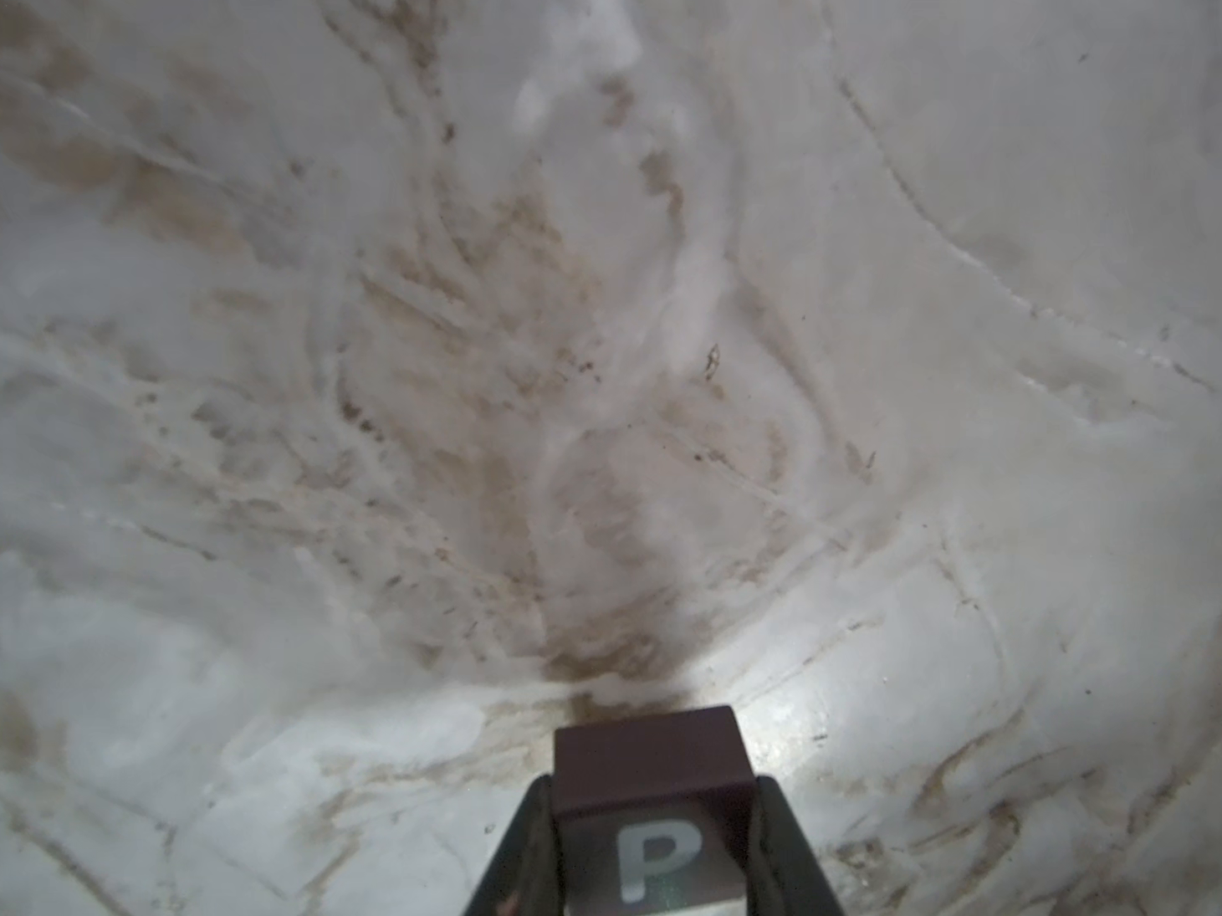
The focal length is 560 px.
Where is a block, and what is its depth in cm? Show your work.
Pixel: (651, 779)
Edges: (558, 829), (753, 800)
Apparent size = √((753 − 558)² + (829 − 800)²) = 197 px
Actual size ≈ 2.9 cm
Depth = focal length × actual size ÷ apparent size = 560 × 2.9 ÷ 197 = 8.2 cm
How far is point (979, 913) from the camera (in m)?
0.139
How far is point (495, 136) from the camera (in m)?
0.096
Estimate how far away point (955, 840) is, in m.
0.134
